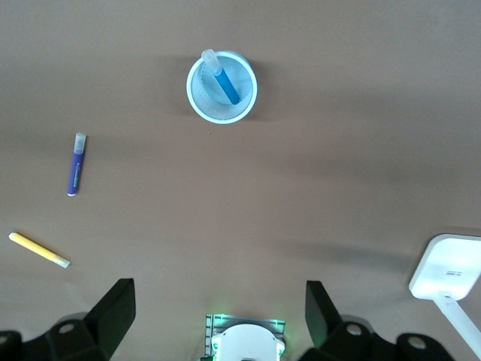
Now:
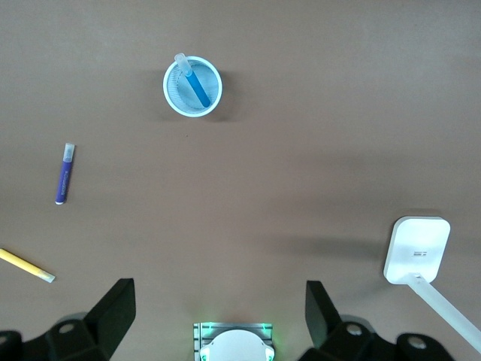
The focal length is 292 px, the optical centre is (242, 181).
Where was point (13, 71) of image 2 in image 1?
[15, 49]
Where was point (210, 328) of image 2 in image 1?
[222, 319]
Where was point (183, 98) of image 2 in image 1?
[209, 92]
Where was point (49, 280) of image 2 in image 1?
[64, 265]
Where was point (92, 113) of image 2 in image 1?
[105, 102]
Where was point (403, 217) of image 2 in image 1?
[443, 235]
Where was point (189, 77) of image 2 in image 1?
[217, 76]
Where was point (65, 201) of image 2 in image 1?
[77, 193]
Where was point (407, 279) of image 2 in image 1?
[434, 296]
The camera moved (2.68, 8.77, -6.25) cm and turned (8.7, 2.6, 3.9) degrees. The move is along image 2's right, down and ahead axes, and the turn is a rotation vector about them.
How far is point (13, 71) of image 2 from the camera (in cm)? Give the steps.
Same point in image 1: (15, 49)
Lens distortion: small
With the camera's turn undone = (15, 49) rotated by (-8.7, -2.6, -3.9) degrees = (-1, 111)
Disparity in y = 111 − 71 = 40 px
Pixels from centre = 111 − 181 = -70 px
Depth = (focal length × move down − pixels from centre × move ahead) / disparity = (292 × 8.77 − (-70) × (-6.25)) / 40 = (2560.84 − 437.5) / 40 = 2123.34 / 40 = 53.1 cm
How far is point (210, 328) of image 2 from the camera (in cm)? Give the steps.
Same point in image 1: (222, 319)
Lens distortion: small
With the camera's turn undone = (222, 319) rotated by (-8.7, -2.6, -3.9) degrees = (218, 380)
Disparity in y = 380 − 328 = 52 px
Pixels from centre = 380 − 181 = 199 px
Depth = (focal length × move down − pixels from centre × move ahead) / disparity = (292 × 8.77 − 199 × (-6.25)) / 52 = (2560.84 − (-1243.75)) / 52 = 3804.59 / 52 = 73.2 cm
